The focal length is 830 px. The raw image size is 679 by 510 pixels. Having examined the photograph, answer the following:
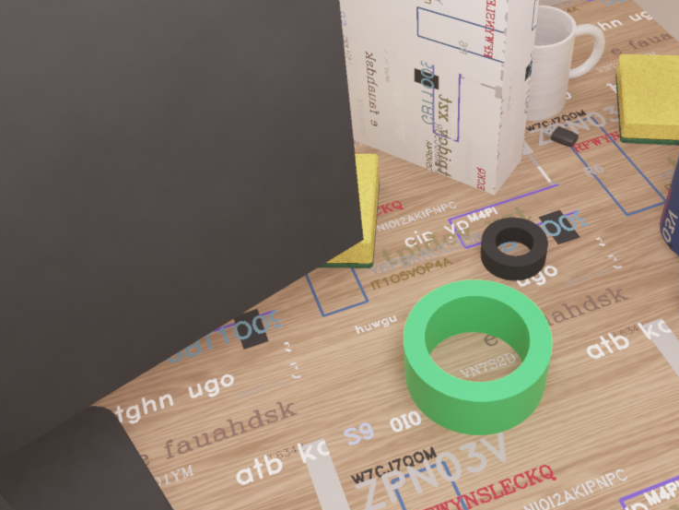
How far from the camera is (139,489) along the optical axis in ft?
1.94

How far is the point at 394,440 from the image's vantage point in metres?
0.61

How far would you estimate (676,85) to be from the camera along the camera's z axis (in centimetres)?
79.6

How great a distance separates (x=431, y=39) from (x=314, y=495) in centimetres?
37.0

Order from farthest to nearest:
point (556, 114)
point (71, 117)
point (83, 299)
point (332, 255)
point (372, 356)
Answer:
point (556, 114) > point (372, 356) > point (332, 255) > point (83, 299) > point (71, 117)

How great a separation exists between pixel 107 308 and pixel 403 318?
0.927 feet

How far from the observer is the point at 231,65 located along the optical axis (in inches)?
16.38

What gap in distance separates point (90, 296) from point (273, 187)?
0.12 metres

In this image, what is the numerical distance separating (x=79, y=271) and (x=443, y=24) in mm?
366

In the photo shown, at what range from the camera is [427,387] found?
0.59m

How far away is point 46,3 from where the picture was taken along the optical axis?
339 millimetres

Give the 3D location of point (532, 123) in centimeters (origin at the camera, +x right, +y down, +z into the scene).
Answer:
(19.1, -13.1, 82.0)

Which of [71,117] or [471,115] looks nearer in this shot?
[71,117]

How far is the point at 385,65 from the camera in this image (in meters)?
0.73

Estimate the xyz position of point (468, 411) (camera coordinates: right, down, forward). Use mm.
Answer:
(91, 110, 582)

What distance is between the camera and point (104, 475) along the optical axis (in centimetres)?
60.1

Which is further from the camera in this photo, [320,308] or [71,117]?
[320,308]
